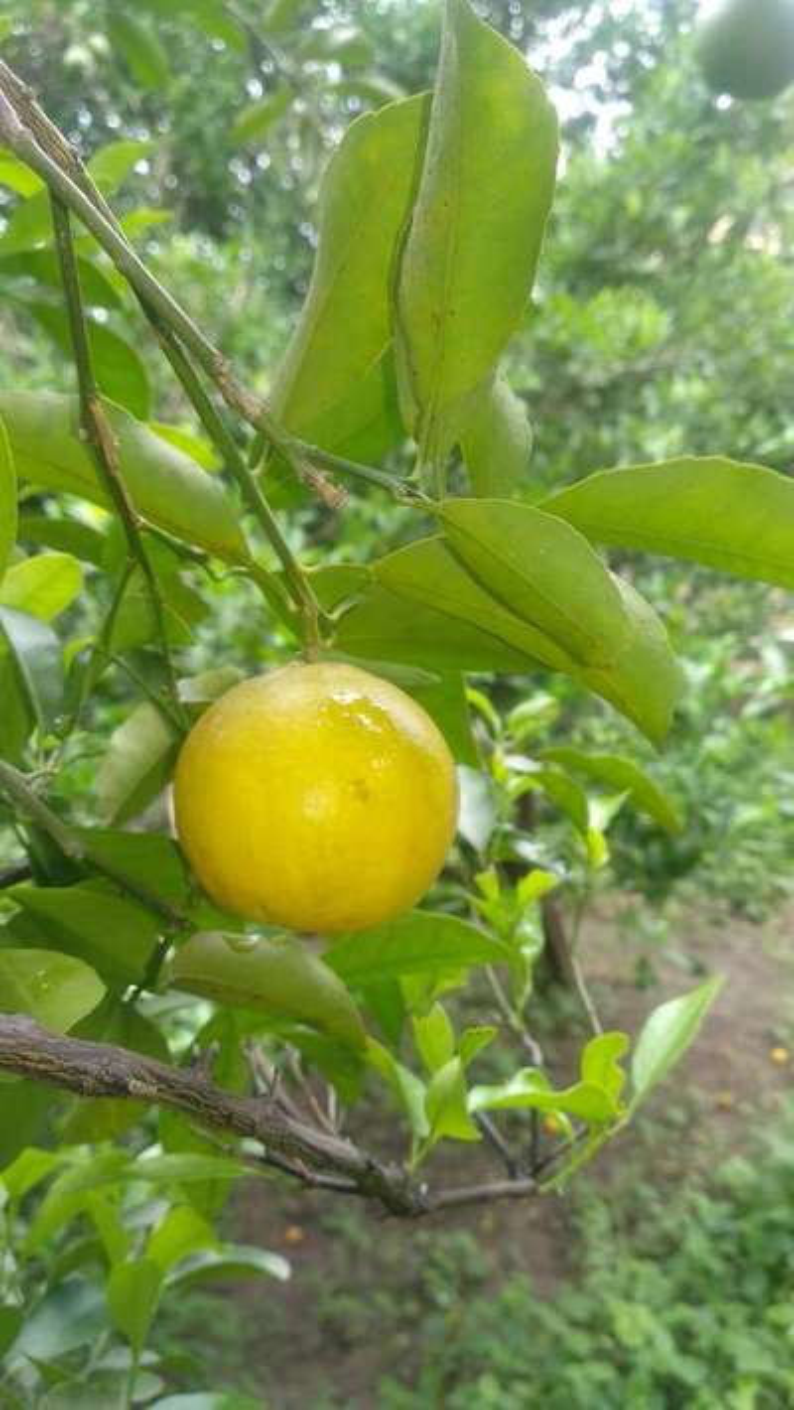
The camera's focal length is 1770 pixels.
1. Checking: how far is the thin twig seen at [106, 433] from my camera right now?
38.5 centimeters.
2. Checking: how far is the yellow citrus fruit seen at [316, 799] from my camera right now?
36.9 centimeters.
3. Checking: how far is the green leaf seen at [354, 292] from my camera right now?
39.7 centimeters.
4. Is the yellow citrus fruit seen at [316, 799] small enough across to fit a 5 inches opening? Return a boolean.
True
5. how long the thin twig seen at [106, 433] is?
11.7 centimeters.
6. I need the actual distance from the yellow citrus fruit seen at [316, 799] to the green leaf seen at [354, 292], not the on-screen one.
11.5 centimeters.
